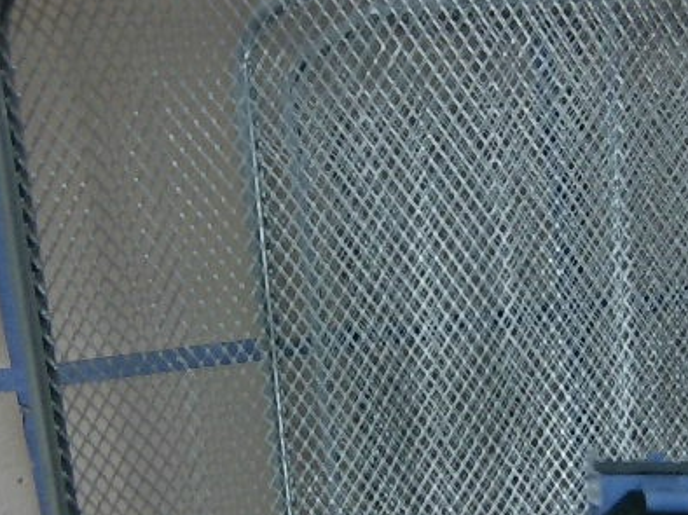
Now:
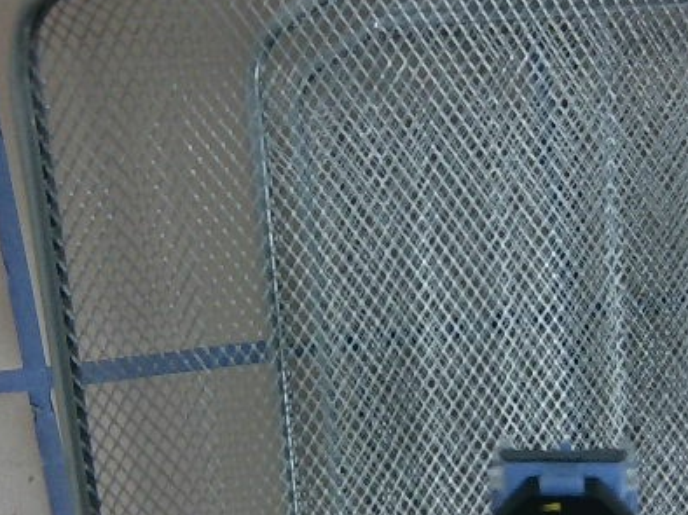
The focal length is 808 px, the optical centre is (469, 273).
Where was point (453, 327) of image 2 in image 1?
[451, 326]
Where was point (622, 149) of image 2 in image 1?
[629, 138]
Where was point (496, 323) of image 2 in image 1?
[497, 322]
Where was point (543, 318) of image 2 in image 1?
[547, 316]
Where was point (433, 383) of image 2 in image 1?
[431, 385]
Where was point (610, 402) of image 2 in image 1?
[616, 404]
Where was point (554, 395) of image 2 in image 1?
[558, 396]
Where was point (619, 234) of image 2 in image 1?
[626, 228]
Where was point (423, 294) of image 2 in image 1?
[420, 292]
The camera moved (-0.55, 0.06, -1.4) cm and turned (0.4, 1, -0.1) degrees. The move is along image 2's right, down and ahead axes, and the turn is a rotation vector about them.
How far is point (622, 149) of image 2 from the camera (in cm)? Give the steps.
Match in image 1: (629, 138)
Lens distortion: small
Without the rotation = (629, 138) rotated by (-0.4, -1, 0.1) degrees = (614, 144)
Disparity in x = 614 - 622 = -8 px, too small to triangulate
Estimated depth: about 34.9 cm
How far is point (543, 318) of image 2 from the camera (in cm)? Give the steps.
Match in image 1: (547, 316)
Lens distortion: small
Without the rotation = (547, 316) rotated by (-0.4, -1, 0.1) degrees = (533, 322)
Disparity in x = 533 - 543 = -10 px
Pixels from centre = 533 - 469 = 64 px
Depth = (focal length * move right - pixels from centre * move ahead) / disparity = (808 * (-0.55) - 64 * (-1.4)) / (-10) = (-444.4 - (-89.6)) / (-10) = -354.8 / (-10) = 35.5 cm
